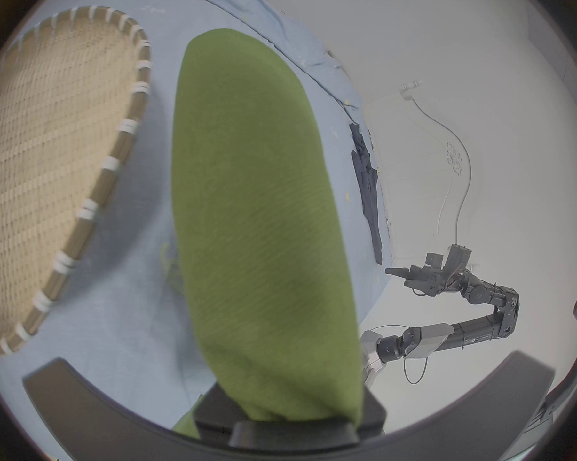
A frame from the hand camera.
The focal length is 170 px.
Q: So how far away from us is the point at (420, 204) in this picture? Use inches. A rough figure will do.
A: 35 inches
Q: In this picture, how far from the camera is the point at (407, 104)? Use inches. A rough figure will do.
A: 35 inches
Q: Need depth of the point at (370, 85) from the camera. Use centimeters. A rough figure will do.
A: 106 centimeters
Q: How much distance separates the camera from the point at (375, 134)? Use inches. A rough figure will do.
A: 42 inches
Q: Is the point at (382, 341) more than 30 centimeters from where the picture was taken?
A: Yes
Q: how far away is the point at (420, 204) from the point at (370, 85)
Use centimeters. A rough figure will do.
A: 113 centimeters
